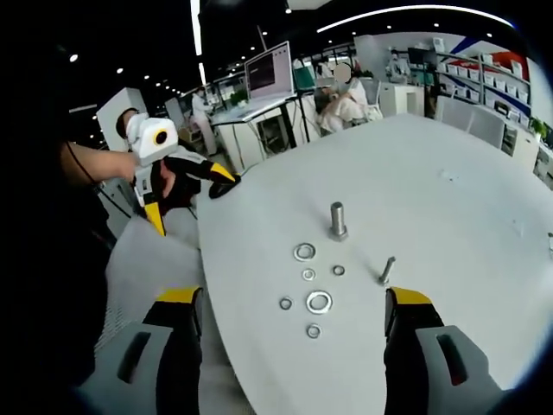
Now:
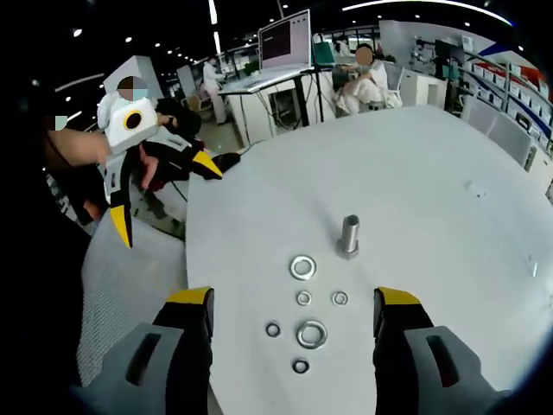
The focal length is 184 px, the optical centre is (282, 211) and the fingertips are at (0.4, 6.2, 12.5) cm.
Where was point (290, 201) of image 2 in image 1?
[288, 205]
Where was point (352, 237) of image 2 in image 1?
[340, 219]
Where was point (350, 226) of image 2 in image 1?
[336, 210]
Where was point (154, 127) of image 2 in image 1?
[175, 145]
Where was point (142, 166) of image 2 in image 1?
[162, 179]
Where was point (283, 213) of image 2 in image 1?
[284, 214]
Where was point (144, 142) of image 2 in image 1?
[166, 157]
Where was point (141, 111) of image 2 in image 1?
[167, 130]
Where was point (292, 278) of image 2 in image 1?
[296, 261]
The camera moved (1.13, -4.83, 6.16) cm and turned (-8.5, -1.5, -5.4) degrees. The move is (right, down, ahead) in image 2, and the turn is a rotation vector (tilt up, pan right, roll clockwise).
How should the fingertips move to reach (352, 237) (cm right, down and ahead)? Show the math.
In image 1: (340, 219)
Lens distortion: small
Without the rotation = (340, 219) rotated by (8.5, 1.5, 5.4) degrees = (346, 197)
Parallax in y = 197 - 237 = -40 px
Pixels from centre = 197 - 211 = -14 px
Depth = (focal length · move down - pixels from centre · move ahead) / parallax = (184 · (-4.83) - (-14) · 6.16) / (-40) = (-888.72 - (-86.24)) / (-40) = -802.48 / (-40) = 20.1 cm
Right of the camera ≈ 8.1 cm
Down from the camera ≈ 3.0 cm
From the fingertips = (right, down, depth) - fingertips = (8.1, 3.0, 20.1) - (0.4, 6.2, 12.5) = (7.7, -3.2, 7.6) cm
Between the fingers? no
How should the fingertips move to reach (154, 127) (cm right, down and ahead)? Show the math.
In image 1: (175, 145)
Lens distortion: too large to triangulate
Depth ≈ 17.9 cm
Right of the camera ≈ -16.9 cm
Down from the camera ≈ -11.0 cm
From the fingertips = (right, down, depth) - fingertips = (-16.9, -11.0, 17.9) - (0.4, 6.2, 12.5) = (-17.3, -17.2, 5.4) cm
Between the fingers? no
